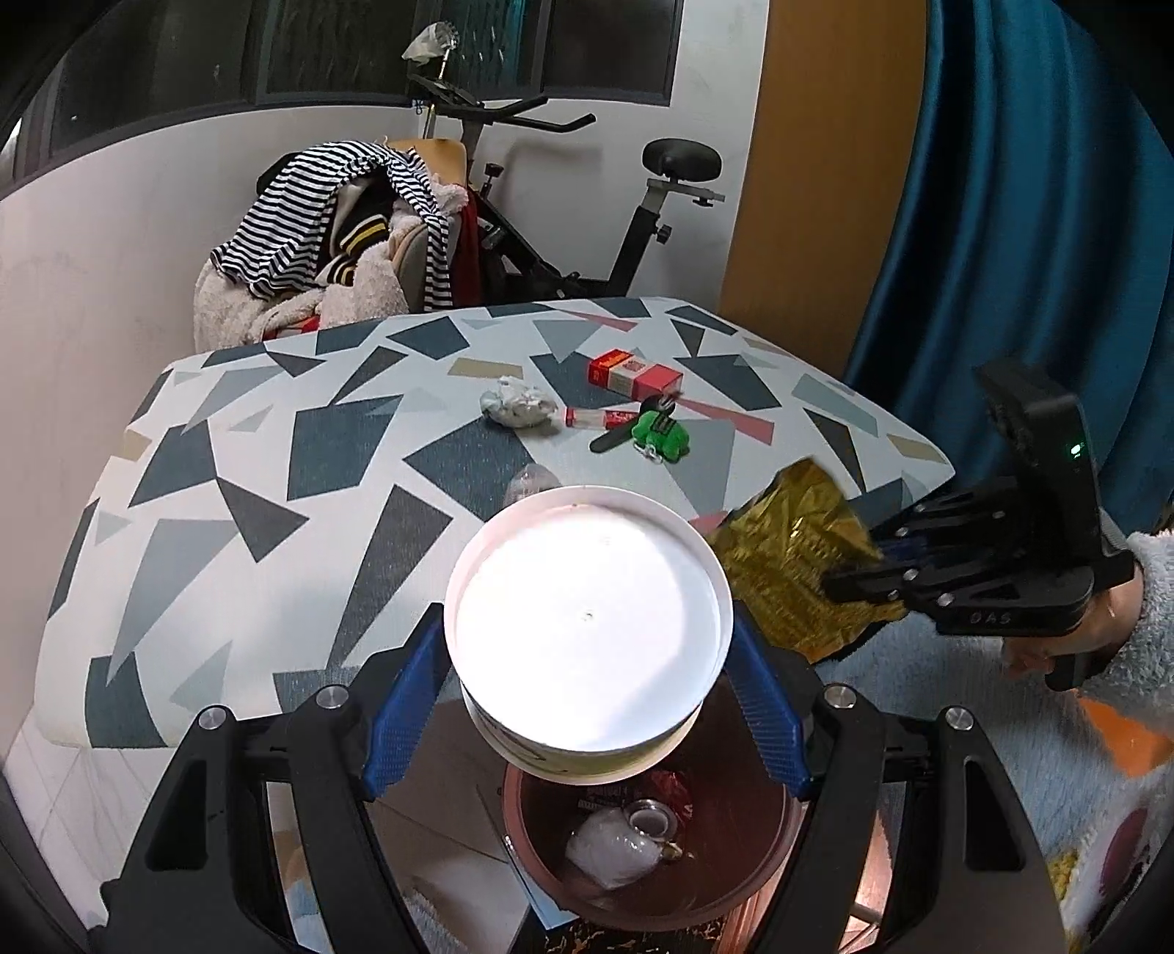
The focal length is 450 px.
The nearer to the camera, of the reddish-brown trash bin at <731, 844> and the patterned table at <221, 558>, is the patterned table.
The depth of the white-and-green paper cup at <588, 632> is 10.2 centimetres.
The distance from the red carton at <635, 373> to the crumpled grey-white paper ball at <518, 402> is 15.0 centimetres.
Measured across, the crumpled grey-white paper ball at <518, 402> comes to 4.0 centimetres.
